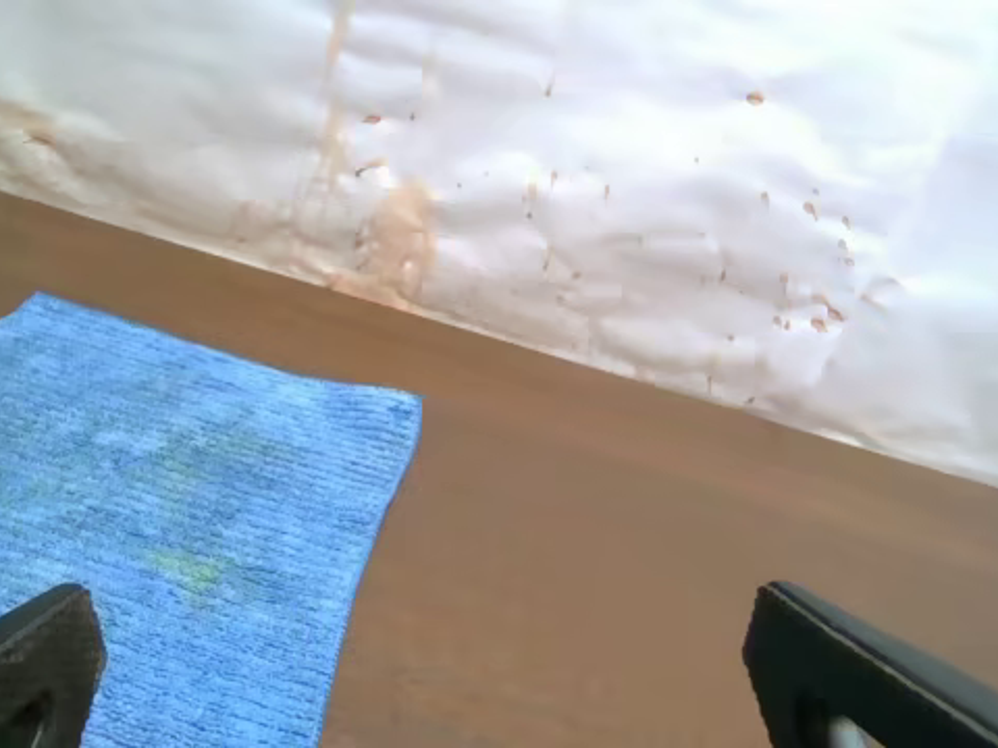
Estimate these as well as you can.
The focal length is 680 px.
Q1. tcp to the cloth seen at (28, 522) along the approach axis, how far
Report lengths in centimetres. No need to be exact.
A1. roughly 17 centimetres

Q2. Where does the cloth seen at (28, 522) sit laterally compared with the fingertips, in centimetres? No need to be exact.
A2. 19 centimetres to the left

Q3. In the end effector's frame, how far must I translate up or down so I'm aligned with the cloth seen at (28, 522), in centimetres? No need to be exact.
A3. 13 centimetres down

